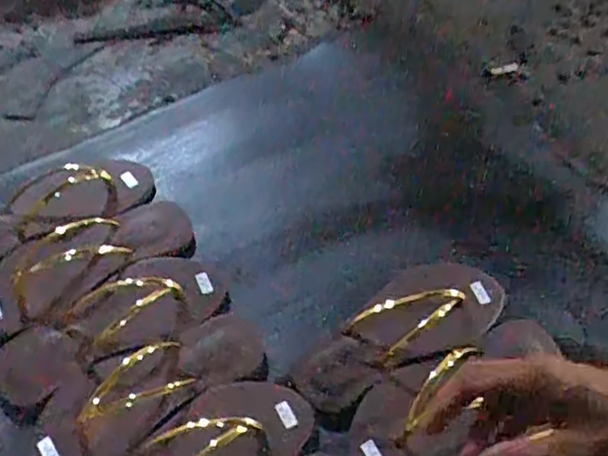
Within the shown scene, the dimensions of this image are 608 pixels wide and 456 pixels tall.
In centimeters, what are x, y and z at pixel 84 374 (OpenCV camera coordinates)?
(-21.0, 14.1, 55.8)

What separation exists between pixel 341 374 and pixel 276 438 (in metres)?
0.085

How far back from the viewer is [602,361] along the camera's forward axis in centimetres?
63.8

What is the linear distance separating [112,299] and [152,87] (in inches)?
14.28

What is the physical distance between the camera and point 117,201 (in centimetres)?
67.6

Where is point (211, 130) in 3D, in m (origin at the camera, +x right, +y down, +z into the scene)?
(-0.122, -0.128, 0.775)

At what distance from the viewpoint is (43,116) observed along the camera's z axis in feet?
2.545

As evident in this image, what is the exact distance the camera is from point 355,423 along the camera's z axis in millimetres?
553

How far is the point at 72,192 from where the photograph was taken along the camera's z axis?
66.9 cm

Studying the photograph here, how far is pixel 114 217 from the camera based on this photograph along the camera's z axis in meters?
0.657

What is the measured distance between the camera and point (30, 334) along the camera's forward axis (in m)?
0.583

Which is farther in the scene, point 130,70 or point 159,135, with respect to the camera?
point 130,70

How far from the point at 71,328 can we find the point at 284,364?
21.5cm

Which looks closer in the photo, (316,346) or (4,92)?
(316,346)

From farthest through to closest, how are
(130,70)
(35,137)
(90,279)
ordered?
(130,70), (35,137), (90,279)

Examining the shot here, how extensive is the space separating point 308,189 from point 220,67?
0.929 ft

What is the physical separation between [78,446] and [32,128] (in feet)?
1.434

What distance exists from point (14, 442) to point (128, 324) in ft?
0.481

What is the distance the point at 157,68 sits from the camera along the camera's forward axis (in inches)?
33.89

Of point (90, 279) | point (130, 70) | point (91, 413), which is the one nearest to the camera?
point (91, 413)

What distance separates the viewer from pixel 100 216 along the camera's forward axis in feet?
2.155

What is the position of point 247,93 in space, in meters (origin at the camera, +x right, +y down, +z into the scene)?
(-0.082, -0.192, 0.849)

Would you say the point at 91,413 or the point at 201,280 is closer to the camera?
the point at 91,413
